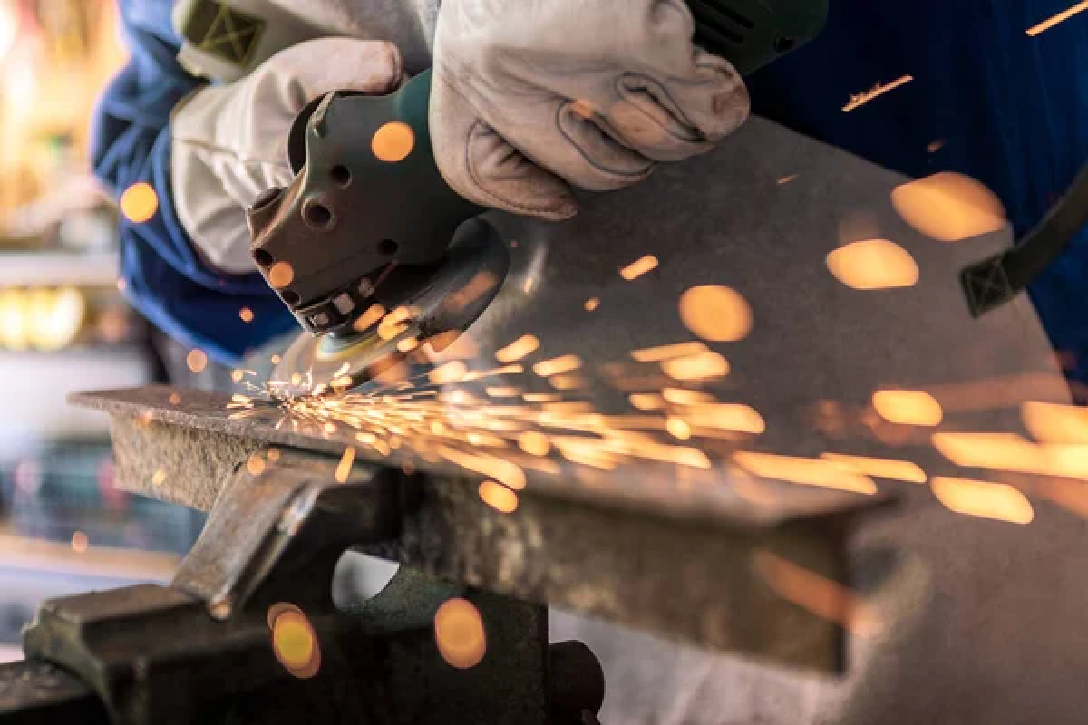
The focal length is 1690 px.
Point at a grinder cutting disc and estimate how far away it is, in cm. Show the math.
Position in the image: (407, 312)
Edges: (287, 383), (506, 251)
Size in the image = √((506 - 287)² + (383 - 251)²) = 256 px
Physical size ≈ 11.9 cm
Distance from the camera = focal length × physical size / size in the image = 1690 × 11.9 / 256 = 78.6 cm
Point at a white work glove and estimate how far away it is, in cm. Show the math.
Position in the image: (258, 136)
Edges: (180, 220), (349, 38)
Size in the image = √((349 - 180)² + (220 - 38)²) = 248 px
Physical size ≈ 13.1 cm
Distance from the camera = focal length × physical size / size in the image = 1690 × 13.1 / 248 = 89.3 cm
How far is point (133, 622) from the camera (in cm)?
57.7
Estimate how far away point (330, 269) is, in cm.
77.1
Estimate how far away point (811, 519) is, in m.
0.492
